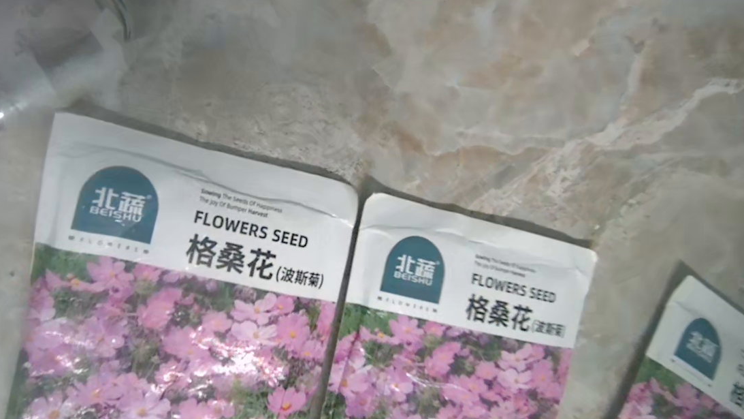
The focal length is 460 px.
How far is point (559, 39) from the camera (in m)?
0.20
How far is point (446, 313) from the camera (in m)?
0.19
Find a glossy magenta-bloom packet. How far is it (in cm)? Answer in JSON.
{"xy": [187, 272], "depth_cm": 17.0}
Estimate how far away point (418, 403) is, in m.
0.19
